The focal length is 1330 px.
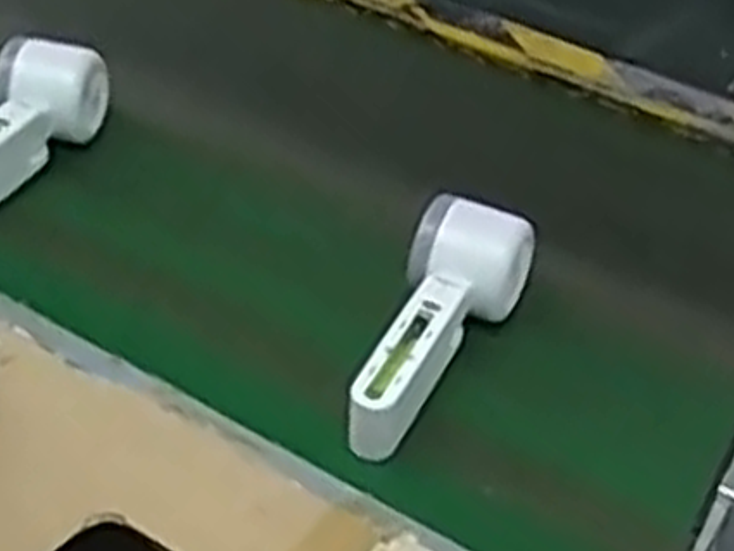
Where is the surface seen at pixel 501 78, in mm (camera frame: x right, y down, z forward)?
(102, -149, 1009)

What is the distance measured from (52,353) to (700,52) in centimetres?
59.2

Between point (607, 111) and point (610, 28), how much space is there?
139mm

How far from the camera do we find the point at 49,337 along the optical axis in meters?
0.701

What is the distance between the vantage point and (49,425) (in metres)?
0.636

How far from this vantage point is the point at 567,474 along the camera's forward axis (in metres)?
0.887

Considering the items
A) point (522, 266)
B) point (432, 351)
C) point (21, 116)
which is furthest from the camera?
point (21, 116)

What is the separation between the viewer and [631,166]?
0.931 meters

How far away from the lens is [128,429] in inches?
24.70

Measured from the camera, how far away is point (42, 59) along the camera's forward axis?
85.2cm

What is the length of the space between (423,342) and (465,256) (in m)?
0.073

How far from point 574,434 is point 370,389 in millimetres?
299

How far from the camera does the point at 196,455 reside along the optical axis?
0.618 metres

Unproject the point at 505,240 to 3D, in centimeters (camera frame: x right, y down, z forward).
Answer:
(7.4, -1.9, 71.3)

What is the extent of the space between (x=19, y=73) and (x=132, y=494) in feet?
1.186

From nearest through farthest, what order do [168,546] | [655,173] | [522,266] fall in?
1. [168,546]
2. [522,266]
3. [655,173]

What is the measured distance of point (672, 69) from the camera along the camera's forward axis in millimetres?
1014

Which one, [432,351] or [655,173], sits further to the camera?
[655,173]

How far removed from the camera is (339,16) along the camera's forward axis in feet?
3.574

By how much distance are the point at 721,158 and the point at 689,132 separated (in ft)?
0.109

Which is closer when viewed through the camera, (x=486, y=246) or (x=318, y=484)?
(x=318, y=484)

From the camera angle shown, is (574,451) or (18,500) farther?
(574,451)

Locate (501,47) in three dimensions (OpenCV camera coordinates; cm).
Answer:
(10.5, -17.7, 103.8)
